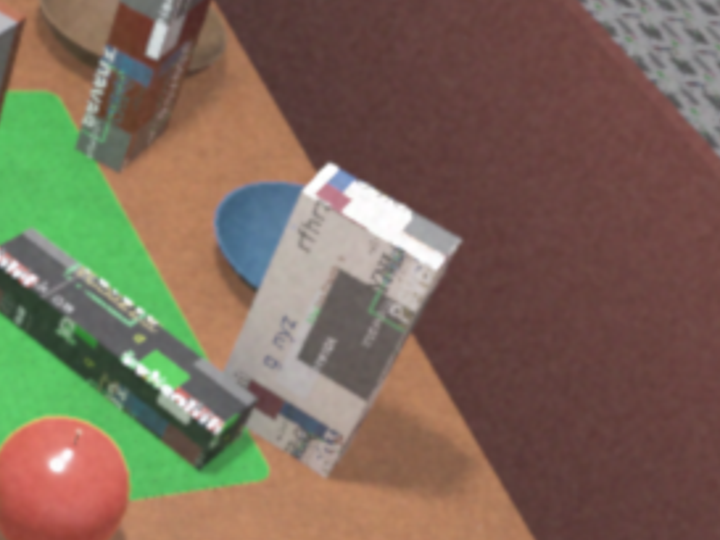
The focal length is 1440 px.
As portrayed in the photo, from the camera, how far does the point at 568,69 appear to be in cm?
131.3

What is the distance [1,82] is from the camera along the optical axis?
0.809 metres

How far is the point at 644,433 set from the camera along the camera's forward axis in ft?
4.047

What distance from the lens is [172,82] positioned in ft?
3.540

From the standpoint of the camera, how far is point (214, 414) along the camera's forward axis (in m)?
0.859

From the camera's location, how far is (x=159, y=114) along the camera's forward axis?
1.090m

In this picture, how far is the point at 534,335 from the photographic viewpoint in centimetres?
135.3

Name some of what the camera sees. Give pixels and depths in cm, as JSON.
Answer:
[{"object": "box", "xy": [333, 314], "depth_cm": 84.7}]

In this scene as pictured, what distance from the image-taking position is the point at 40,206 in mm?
1006
